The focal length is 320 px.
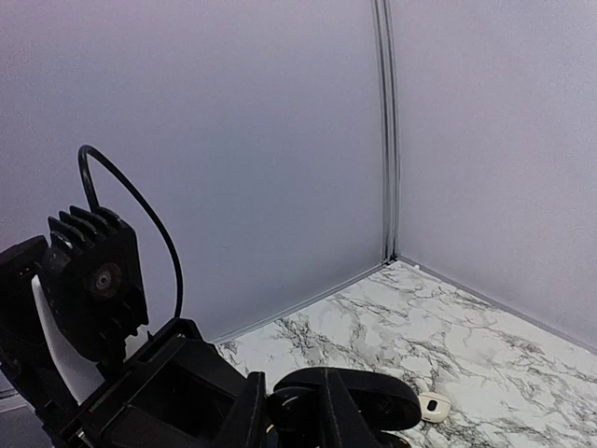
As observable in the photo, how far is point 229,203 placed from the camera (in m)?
0.583

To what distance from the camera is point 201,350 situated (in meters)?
0.140

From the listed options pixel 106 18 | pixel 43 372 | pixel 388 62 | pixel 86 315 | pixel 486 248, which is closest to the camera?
pixel 86 315

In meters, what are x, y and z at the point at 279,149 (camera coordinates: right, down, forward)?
(-0.022, -0.139, 0.611)

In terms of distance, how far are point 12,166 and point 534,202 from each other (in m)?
0.892

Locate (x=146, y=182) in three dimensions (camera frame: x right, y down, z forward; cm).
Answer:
(-23.8, -6.5, 49.5)

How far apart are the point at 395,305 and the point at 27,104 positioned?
0.763 meters

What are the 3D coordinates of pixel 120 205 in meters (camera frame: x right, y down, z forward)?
(-0.278, -0.026, 0.477)

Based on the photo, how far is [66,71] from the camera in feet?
1.227

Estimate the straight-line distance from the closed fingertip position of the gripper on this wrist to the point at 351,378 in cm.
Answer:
1.9

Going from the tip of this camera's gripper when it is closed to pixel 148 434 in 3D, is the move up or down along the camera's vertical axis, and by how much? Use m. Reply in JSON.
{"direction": "down", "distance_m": 0.029}

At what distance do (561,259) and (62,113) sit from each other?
2.901 ft

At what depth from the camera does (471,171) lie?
1.928 feet

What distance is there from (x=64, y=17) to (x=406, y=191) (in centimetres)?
80.4

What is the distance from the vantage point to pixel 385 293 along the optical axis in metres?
0.670

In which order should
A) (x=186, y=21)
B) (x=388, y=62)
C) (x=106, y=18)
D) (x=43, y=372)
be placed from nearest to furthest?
(x=43, y=372)
(x=106, y=18)
(x=186, y=21)
(x=388, y=62)

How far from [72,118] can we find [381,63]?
66.4 cm

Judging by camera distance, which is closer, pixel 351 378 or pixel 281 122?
pixel 351 378

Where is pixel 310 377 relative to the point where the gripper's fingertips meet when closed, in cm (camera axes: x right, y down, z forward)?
(0.5, -0.2, 0.2)

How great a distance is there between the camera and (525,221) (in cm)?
50.2

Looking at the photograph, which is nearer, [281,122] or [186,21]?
[186,21]

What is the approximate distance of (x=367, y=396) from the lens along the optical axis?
0.090 meters

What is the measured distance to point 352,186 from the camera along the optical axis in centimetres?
73.4

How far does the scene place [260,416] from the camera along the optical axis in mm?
74

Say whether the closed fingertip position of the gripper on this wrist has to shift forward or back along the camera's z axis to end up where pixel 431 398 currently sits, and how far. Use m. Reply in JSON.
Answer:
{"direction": "forward", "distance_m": 0.285}

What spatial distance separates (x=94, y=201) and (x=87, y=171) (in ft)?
0.072

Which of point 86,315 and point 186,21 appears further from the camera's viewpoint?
point 186,21
